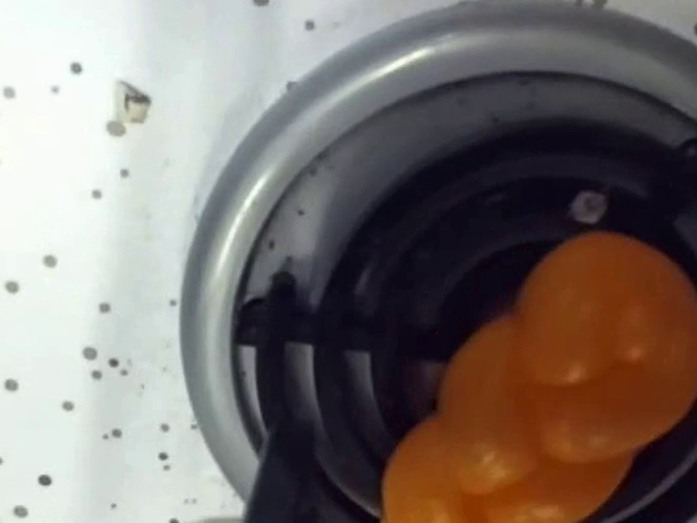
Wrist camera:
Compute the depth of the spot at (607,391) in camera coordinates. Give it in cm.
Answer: That's 17.5 centimetres.
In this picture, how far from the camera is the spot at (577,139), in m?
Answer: I'd estimate 0.180 metres.
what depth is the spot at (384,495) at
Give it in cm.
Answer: It's roughly 19.5 centimetres from the lens.
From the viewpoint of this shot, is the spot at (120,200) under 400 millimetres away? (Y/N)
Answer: Y.
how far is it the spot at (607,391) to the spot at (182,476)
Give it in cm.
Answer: 10.0 centimetres or so.
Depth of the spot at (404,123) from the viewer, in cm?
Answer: The camera is 18.6 centimetres from the spot at (404,123).
